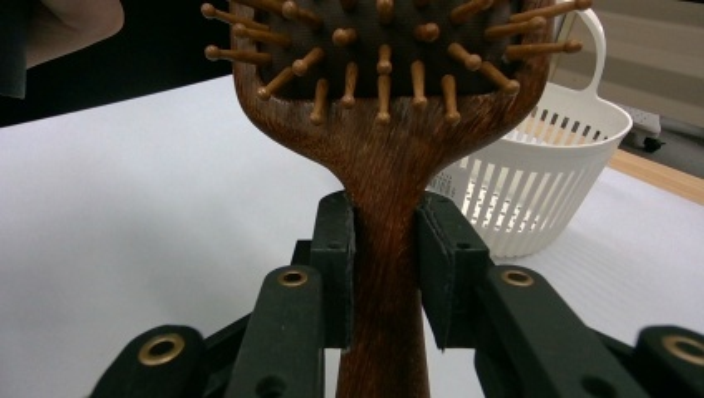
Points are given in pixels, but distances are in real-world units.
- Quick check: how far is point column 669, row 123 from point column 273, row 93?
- about 229.3 centimetres
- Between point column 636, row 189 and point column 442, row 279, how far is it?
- about 36.8 centimetres
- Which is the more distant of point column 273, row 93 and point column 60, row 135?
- point column 60, row 135
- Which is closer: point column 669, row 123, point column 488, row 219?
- point column 488, row 219
